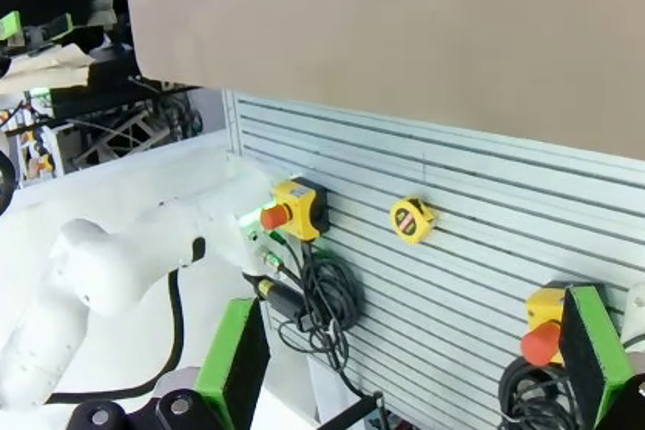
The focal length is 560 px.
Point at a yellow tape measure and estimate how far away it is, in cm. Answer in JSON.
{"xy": [412, 219], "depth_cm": 73.7}
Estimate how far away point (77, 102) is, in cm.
243.1
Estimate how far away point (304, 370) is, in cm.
118.1
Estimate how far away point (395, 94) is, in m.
0.53
